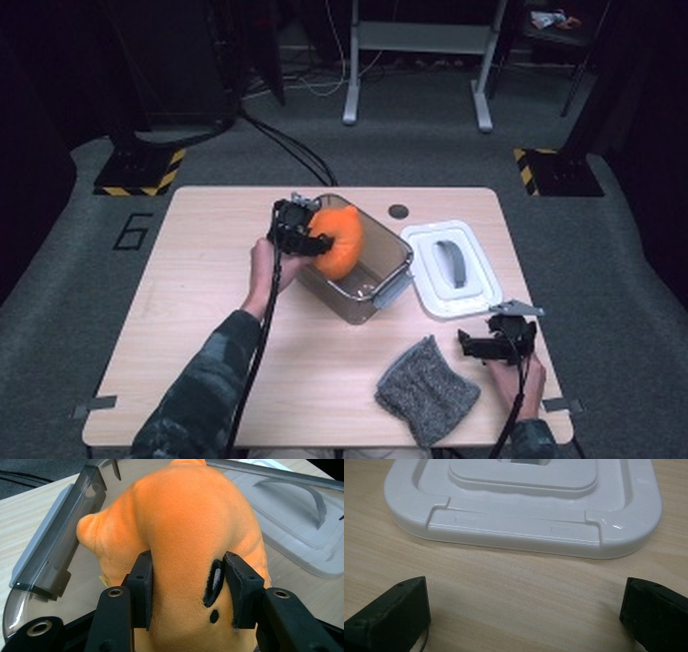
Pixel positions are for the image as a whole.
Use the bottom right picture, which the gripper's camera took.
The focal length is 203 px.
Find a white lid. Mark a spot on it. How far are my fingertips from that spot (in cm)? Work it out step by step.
Where the fingertips would meet: at (522, 582), depth ≈ 11.2 cm
White lid: at (524, 529), depth ≈ 11.1 cm
Ahead = object depth − fingertip depth = 11.1 − 11.2 = -0.1 cm
Right of the fingertips ≈ 0.1 cm
Down from the fingertips ≈ -2.9 cm
Distance = √(ahead² + right² + down²) = √((-0.1)² + 0.1² + (-2.9)²) = 2.9 cm
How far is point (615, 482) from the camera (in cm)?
13.4
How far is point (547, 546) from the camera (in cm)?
11.2
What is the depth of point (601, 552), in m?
0.110
